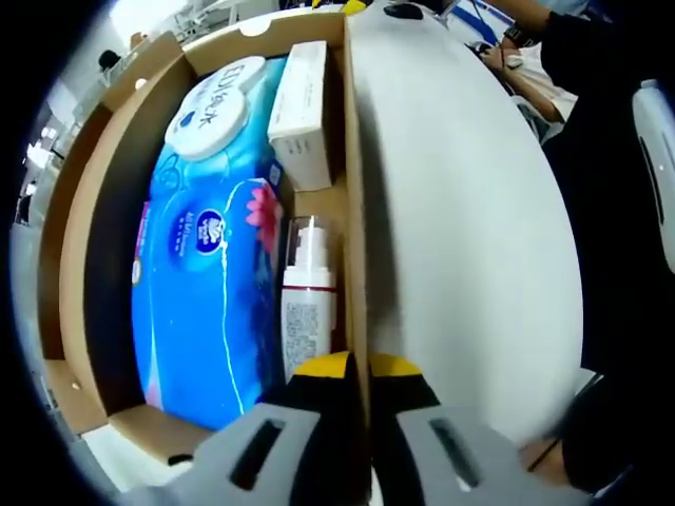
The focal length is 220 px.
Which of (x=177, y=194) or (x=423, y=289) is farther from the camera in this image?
(x=423, y=289)

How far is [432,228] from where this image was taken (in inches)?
6.22

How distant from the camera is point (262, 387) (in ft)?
0.281

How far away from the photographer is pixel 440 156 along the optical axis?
6.76 inches

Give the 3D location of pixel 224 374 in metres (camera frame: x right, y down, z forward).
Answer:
(-0.059, 0.056, 0.079)

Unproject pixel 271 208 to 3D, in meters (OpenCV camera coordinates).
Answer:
(-0.042, -0.024, 0.109)

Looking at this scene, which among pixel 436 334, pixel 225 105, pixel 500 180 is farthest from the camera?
pixel 500 180

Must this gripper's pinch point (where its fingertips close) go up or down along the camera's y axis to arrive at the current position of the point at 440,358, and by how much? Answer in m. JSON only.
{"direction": "down", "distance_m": 0.025}

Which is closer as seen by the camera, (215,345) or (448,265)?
(215,345)

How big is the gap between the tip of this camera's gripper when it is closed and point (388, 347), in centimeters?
3.4

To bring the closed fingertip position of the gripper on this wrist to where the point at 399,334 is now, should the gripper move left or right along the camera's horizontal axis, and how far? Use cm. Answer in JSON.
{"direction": "right", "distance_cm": 3.4}

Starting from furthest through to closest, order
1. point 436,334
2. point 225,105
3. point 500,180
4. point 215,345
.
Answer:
point 500,180 → point 436,334 → point 225,105 → point 215,345

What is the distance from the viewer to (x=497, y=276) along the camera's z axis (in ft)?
0.497

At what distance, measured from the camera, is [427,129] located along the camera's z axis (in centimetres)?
17.8

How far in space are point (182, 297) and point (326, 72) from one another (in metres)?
0.162

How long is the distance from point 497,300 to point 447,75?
11.06 inches

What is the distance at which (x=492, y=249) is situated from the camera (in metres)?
0.156

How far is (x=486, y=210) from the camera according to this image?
16.3 centimetres

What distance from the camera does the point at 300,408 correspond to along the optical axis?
0.199 ft

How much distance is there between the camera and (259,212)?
9.9cm

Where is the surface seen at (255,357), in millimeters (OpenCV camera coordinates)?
(-45, 48, 88)

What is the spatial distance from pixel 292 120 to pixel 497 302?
18.8 cm

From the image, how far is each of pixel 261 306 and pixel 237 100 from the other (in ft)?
0.421

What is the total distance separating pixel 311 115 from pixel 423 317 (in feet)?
0.471

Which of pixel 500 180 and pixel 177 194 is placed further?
pixel 500 180

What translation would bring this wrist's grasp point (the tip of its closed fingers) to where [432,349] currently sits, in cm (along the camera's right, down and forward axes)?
(6.0, 1.7, 1.6)

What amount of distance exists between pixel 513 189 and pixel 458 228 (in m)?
0.086
